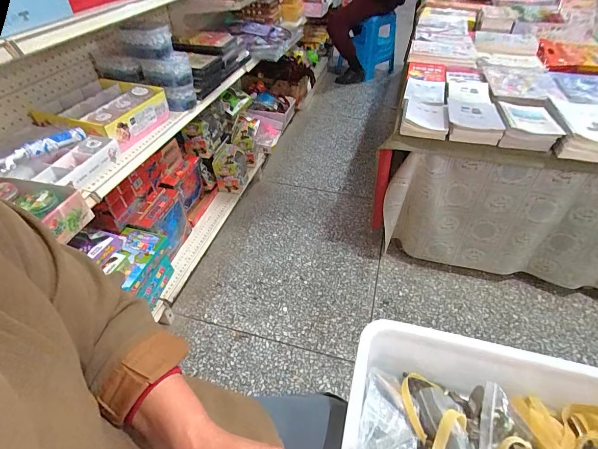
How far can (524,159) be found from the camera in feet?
3.281

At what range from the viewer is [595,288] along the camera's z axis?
4.272 feet

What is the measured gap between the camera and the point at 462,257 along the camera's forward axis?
127.8 cm

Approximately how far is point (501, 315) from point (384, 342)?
885mm

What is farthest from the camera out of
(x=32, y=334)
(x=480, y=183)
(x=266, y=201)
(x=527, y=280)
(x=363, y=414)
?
(x=266, y=201)

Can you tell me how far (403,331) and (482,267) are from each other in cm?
92.5

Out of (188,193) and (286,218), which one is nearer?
(188,193)

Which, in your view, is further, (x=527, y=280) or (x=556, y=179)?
(x=527, y=280)

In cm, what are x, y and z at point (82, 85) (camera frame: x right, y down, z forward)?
(-66.0, -42.4, 99.8)

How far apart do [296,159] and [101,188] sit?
1.238 m

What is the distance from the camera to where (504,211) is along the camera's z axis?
1126mm

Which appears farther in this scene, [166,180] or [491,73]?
[491,73]

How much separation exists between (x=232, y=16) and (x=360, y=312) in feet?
5.155

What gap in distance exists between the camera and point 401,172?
111.5 cm

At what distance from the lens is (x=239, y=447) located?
0.975ft

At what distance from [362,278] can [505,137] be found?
2.250ft

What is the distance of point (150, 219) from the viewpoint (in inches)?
41.93

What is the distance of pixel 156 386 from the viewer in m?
0.328

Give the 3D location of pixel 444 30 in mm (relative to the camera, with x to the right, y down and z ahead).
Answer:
(1011, -1347, 2271)

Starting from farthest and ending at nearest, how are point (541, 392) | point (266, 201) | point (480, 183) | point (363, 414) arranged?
point (266, 201), point (480, 183), point (541, 392), point (363, 414)

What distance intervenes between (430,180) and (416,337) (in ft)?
2.277

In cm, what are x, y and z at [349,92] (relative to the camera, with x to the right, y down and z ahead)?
(39.4, -102.3, 253.8)

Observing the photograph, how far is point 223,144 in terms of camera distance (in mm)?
1408
